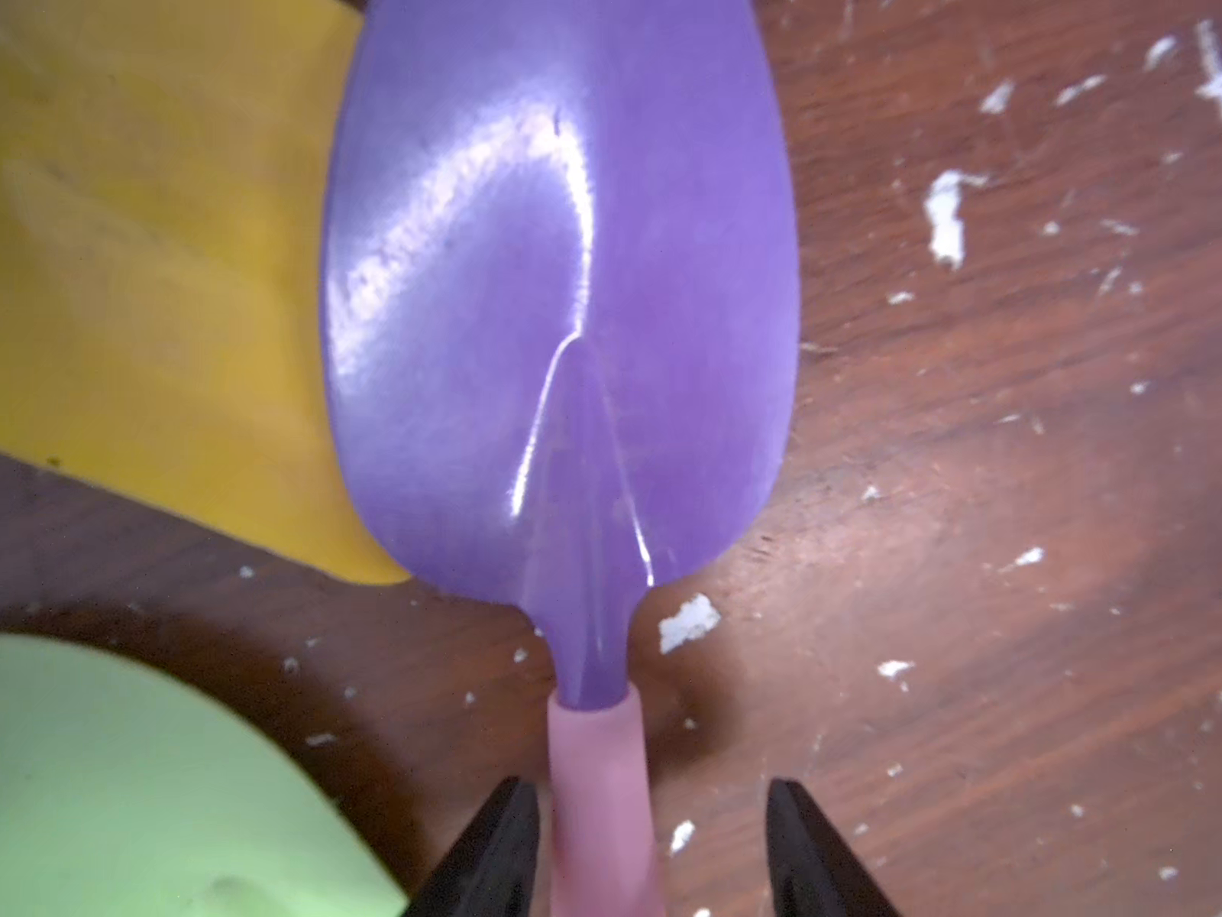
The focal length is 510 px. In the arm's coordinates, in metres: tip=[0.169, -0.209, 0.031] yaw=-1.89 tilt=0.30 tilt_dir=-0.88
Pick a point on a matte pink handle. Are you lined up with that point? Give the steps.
Matte pink handle: at (596, 792)
Spot straight below the gripper: (645, 787)
Gap right in the picture ~ -0.009 m
Gap up in the picture ~ 0.004 m
Picture right, in the arm's axes = (cos(yaw), sin(yaw)) = (cos(-1.89), sin(-1.89)) = (-0.314, -0.949)
Picture up, in the arm's axes = (-sin(yaw), cos(yaw)) = (0.949, -0.314)
Move = gap right * picture right + gap up * picture up = -0.009 * (-0.314, -0.949) + 0.004 * (0.949, -0.314) = (0.007, 0.007) m
Target = tip + move = (0.169, -0.209) + (0.007, 0.007) = (0.176, -0.202) m
Length of the move = sqrt(0.007**2 + 0.007**2) = 0.010 m
Lined up (within 0.02 m)? 0.010 < 0.02, so yes
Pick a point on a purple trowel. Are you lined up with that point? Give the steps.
Purple trowel: at (562, 319)
Spot straight below the gripper: (645, 787)
Gap right in the picture ~ -0.012 m
Gap up in the picture ~ 0.077 m
Picture right, in the arm's axes = (cos(yaw), sin(yaw)) = (cos(-1.89), sin(-1.89)) = (-0.314, -0.949)
Picture up, in the arm's axes = (-sin(yaw), cos(yaw)) = (0.949, -0.314)
Move = gap right * picture right + gap up * picture up = -0.012 * (-0.314, -0.949) + 0.077 * (0.949, -0.314) = (0.077, -0.013) m
Target = tip + move = (0.169, -0.209) + (0.077, -0.013) = (0.246, -0.222) m
Length of the move = sqrt(0.077**2 + (-0.013)**2) = 0.078 m
Lined up (within 0.02 m)? 0.078 >= 0.02, so no
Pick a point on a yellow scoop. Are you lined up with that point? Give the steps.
Yellow scoop: at (127, 277)
Spot straight below the gripper: (645, 787)
Gap right in the picture ~ -0.073 m
Gap up in the picture ~ 0.083 m
Picture right, in the arm's axes = (cos(yaw), sin(yaw)) = (cos(-1.89), sin(-1.89)) = (-0.314, -0.949)
Picture up, in the arm's axes = (-sin(yaw), cos(yaw)) = (0.949, -0.314)
Move = gap right * picture right + gap up * picture up = -0.073 * (-0.314, -0.949) + 0.083 * (0.949, -0.314) = (0.102, 0.043) m
Target = tip + move = (0.169, -0.209) + (0.102, 0.043) = (0.271, -0.166) m
Length of the move = sqrt(0.102**2 + 0.043**2) = 0.111 m
Lined up (within 0.02 m)? 0.111 >= 0.02, so no
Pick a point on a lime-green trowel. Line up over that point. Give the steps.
Lime-green trowel: at (69, 777)
Spot straight below the gripper: (645, 787)
Gap right in the picture ~ -0.101 m
Gap up in the picture ~ 0.007 m
Picture right, in the arm's axes = (cos(yaw), sin(yaw)) = (cos(-1.89), sin(-1.89)) = (-0.314, -0.949)
Picture up, in the arm's axes = (-sin(yaw), cos(yaw)) = (0.949, -0.314)
Move = gap right * picture right + gap up * picture up = -0.101 * (-0.314, -0.949) + 0.007 * (0.949, -0.314) = (0.038, 0.094) m
Target = tip + move = (0.169, -0.209) + (0.038, 0.094) = (0.207, -0.115) m
Length of the move = sqrt(0.038**2 + 0.094**2) = 0.101 m
Lined up already (within 0.02 m)? 0.101 >= 0.02, so no
